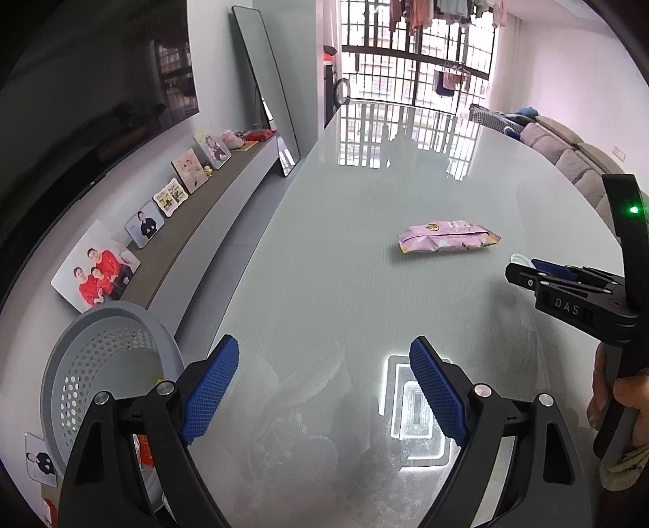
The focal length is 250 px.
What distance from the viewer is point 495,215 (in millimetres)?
301

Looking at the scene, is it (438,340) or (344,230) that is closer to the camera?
(438,340)

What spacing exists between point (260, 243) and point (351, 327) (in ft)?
0.438

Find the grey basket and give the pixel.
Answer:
(97, 365)

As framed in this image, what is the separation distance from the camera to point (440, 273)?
227mm

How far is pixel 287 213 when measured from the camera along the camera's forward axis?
0.292 metres

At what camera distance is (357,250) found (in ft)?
0.816

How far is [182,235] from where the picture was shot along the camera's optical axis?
82.1cm

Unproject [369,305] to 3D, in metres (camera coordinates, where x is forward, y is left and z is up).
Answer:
(0.205, -0.037, -0.028)

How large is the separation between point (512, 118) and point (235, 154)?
2.992 meters

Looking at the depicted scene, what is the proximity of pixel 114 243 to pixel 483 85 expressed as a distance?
176.56 inches

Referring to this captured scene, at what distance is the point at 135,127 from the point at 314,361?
1.021 metres

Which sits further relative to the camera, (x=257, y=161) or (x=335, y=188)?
(x=257, y=161)

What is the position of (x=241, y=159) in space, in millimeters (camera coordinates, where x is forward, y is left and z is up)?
(1243, 464, 629)

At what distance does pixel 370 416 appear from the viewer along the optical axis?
145 mm

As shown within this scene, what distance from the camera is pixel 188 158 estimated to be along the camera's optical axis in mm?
972

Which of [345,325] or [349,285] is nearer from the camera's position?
[345,325]

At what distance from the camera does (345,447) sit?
0.131 metres
